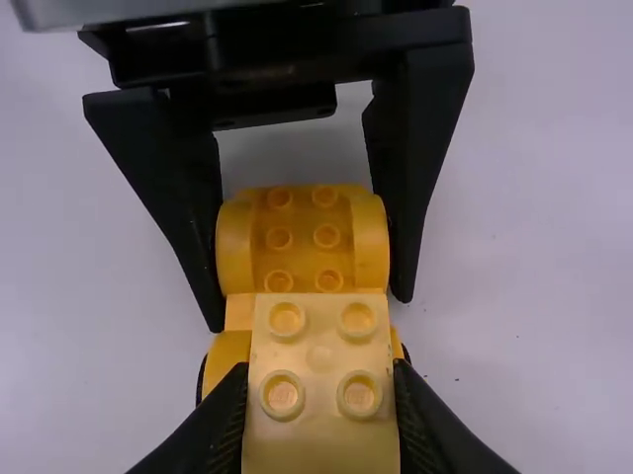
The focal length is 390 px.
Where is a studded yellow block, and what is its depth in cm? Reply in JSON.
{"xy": [321, 407], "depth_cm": 8.0}
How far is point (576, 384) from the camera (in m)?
0.13
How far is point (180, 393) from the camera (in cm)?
13.1
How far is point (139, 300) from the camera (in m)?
0.15
